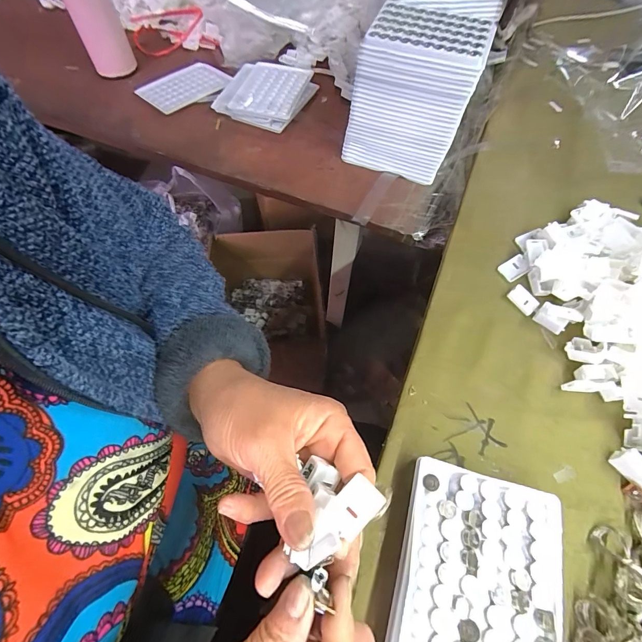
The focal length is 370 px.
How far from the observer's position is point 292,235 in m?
0.976

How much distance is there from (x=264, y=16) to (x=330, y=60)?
4.85 inches

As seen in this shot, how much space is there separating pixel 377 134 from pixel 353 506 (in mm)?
431

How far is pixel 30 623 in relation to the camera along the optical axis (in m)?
0.176

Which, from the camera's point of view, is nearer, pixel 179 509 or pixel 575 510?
pixel 575 510

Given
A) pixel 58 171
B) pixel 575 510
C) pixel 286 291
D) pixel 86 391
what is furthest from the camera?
pixel 286 291

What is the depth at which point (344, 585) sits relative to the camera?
178 mm

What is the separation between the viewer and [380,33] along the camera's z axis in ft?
1.274

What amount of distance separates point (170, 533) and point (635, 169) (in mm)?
613

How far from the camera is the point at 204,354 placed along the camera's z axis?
0.237 metres

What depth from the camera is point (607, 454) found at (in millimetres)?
283

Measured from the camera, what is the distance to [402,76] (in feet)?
1.281

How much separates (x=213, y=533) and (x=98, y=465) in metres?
0.160

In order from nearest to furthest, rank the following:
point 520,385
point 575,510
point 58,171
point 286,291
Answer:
point 58,171 < point 575,510 < point 520,385 < point 286,291

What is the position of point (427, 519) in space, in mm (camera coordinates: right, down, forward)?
(71, 131, 244)

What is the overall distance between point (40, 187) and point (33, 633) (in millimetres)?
224

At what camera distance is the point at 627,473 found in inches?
10.61

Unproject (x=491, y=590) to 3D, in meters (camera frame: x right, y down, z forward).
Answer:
(0.103, 0.162, 0.222)

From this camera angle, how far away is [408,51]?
37.5cm

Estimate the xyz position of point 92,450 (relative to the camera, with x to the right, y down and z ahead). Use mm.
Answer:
(-135, 77, 217)

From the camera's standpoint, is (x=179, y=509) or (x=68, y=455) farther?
(x=179, y=509)

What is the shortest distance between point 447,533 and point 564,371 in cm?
17.7

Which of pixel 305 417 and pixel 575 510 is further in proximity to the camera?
pixel 575 510
